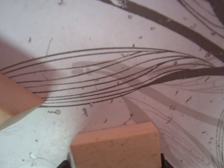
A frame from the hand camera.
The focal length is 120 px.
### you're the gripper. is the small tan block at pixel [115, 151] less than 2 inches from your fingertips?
yes

